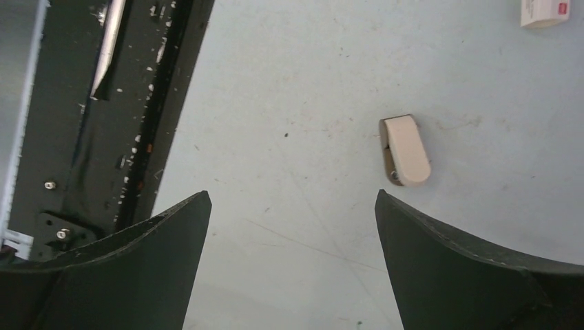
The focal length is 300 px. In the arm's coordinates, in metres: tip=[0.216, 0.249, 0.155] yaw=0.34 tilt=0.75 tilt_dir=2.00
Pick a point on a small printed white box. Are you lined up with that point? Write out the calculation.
Small printed white box: pixel (544, 13)
Spot straight below the gripper: (303, 160)
Error right in the picture ≈ 0.190 m
Error up in the picture ≈ 0.125 m
Picture right, in the arm's axes = (cos(yaw), sin(yaw)) = (cos(0.34), sin(0.34)) = (0.943, 0.333)
Picture up, in the arm's axes = (-sin(yaw), cos(yaw)) = (-0.333, 0.943)
Move = error right × picture right + error up × picture up = 0.190 × (0.943, 0.333) + 0.125 × (-0.333, 0.943) = (0.138, 0.181) m
Target = tip + move = (0.216, 0.249) + (0.138, 0.181) = (0.354, 0.430) m
Distance to move = √(0.138² + 0.181²) = 0.228 m
Lined up (within 0.02 m)? 0.228 ≥ 0.02, so no
